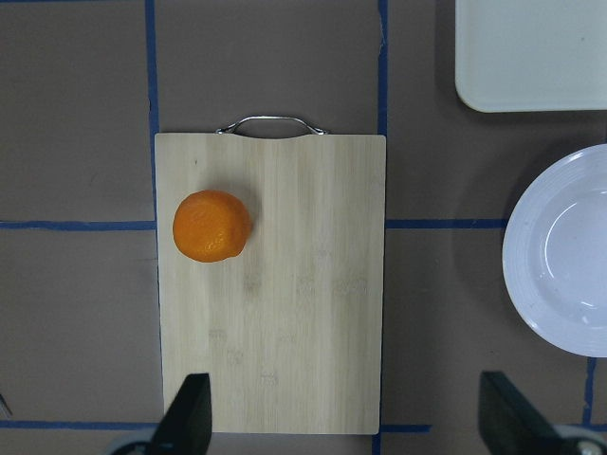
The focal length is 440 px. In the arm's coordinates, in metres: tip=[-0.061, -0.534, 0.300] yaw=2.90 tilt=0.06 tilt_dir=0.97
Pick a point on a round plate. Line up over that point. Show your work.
Round plate: at (555, 241)
Where the gripper would land: (324, 239)
Gap right in the image ≈ 0.233 m
Gap up in the image ≈ -0.003 m
Image right, in the arm's axes = (cos(yaw), sin(yaw)) = (cos(2.90), sin(2.90)) = (-0.971, 0.239)
Image up, in the arm's axes = (-sin(yaw), cos(yaw)) = (-0.239, -0.971)
Move = gap right * image right + gap up * image up = 0.233 * (-0.971, 0.239) + (-0.003) * (-0.239, -0.971) = (-0.226, 0.059) m
Target = tip + move = (-0.061, -0.534) + (-0.226, 0.059) = (-0.287, -0.475) m
Length of the move = sqrt((-0.226)^2 + 0.059^2) = 0.234 m
Lined up already (within 0.02 m)? 0.234 >= 0.02, so no
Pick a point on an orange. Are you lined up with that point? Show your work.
Orange: at (211, 223)
Where the gripper would land: (324, 239)
Gap right in the image ≈ -0.099 m
Gap up in the image ≈ 0.027 m
Image right, in the arm's axes = (cos(yaw), sin(yaw)) = (cos(2.90), sin(2.90)) = (-0.971, 0.239)
Image up, in the arm's axes = (-sin(yaw), cos(yaw)) = (-0.239, -0.971)
Move = gap right * image right + gap up * image up = -0.099 * (-0.971, 0.239) + 0.027 * (-0.239, -0.971) = (0.090, -0.050) m
Target = tip + move = (-0.061, -0.534) + (0.090, -0.050) = (0.029, -0.584) m
Length of the move = sqrt(0.090^2 + (-0.050)^2) = 0.103 m
Lined up (within 0.02 m)? 0.103 >= 0.02, so no
